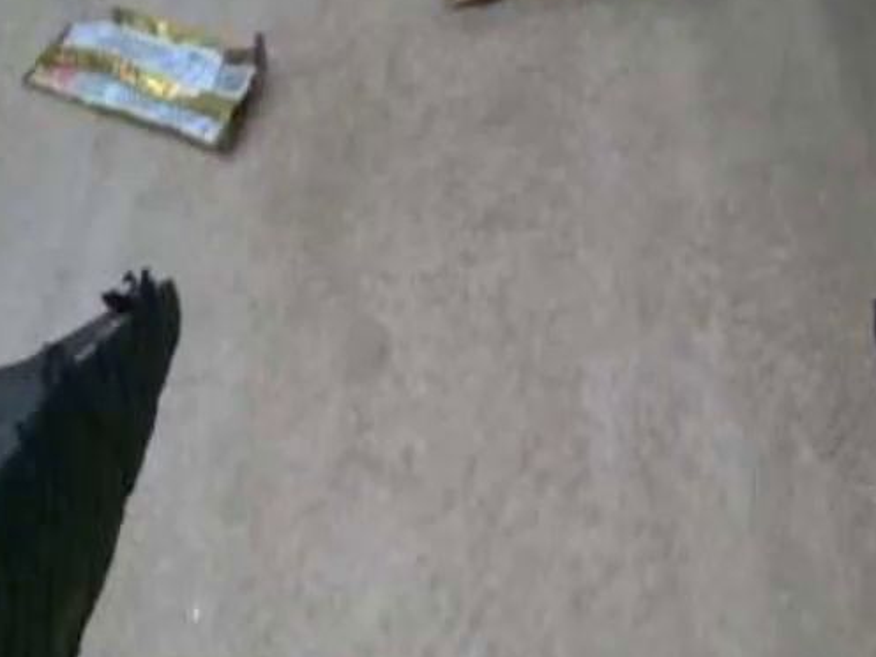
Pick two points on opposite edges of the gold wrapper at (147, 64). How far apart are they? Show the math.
Real size ≈ 7.6 cm
Edge pixels: (129, 118), (163, 20)
Size in pixels = √((163 - 129)² + (118 - 20)²) = 104 px
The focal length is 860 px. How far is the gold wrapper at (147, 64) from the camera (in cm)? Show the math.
Depth = focal length · real size / size in pixels = 860 · 7.6 / 104 = 62.8 cm
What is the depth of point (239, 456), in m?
0.429
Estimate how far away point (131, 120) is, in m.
0.590
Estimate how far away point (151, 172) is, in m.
0.557
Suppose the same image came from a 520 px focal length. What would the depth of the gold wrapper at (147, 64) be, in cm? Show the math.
Depth = focal length · real size / size in pixels = 520 · 7.6 / 104 = 38.0 cm
